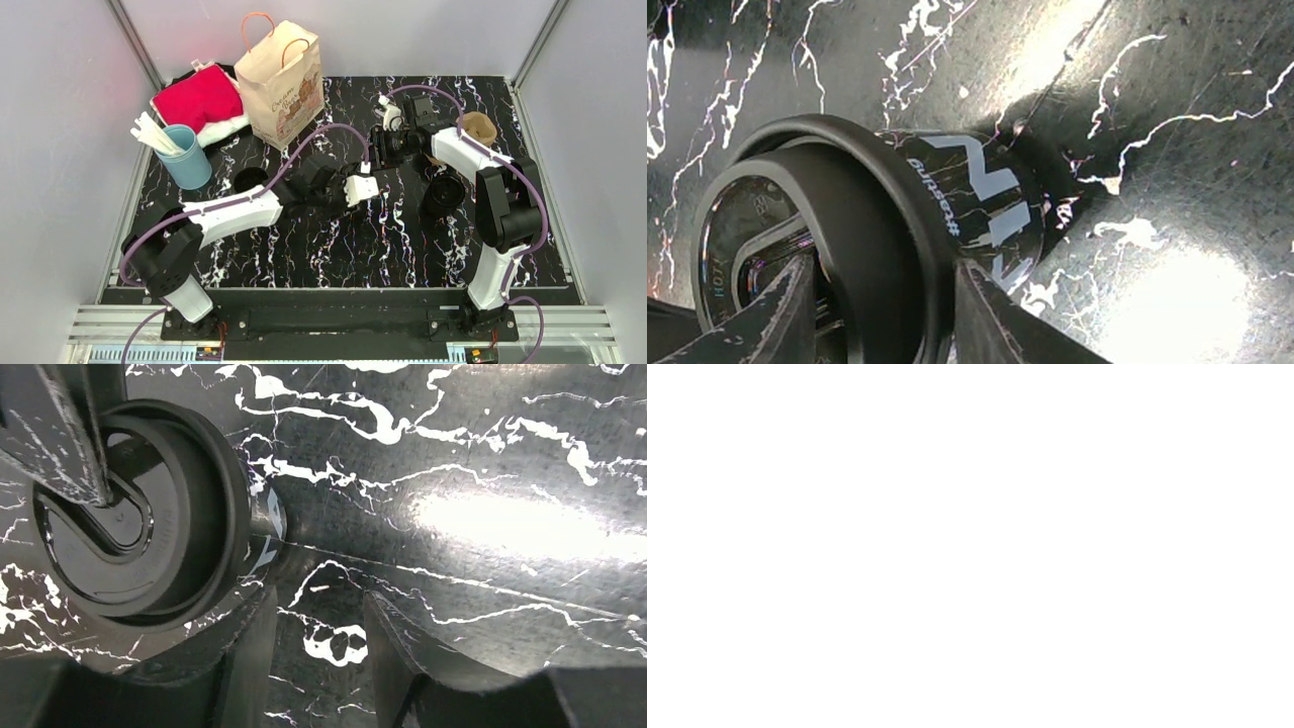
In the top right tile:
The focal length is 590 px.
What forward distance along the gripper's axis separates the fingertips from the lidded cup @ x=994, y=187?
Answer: Roughly 38 mm.
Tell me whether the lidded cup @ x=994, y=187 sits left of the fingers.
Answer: No.
